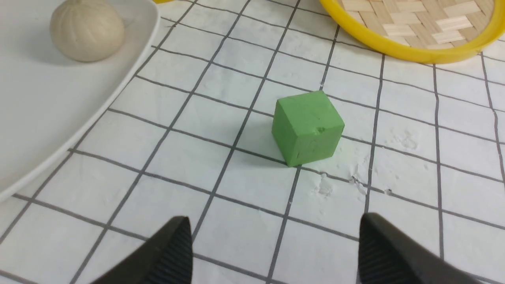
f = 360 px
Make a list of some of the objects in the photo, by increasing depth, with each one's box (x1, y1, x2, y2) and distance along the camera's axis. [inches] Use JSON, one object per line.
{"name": "green cube", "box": [272, 91, 344, 167], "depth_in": 8.8}
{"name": "white plate", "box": [0, 0, 160, 201], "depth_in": 10.1}
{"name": "beige round vegetable", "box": [50, 0, 125, 62], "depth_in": 10.3}
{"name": "yellow woven basket", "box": [320, 0, 505, 64], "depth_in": 14.3}

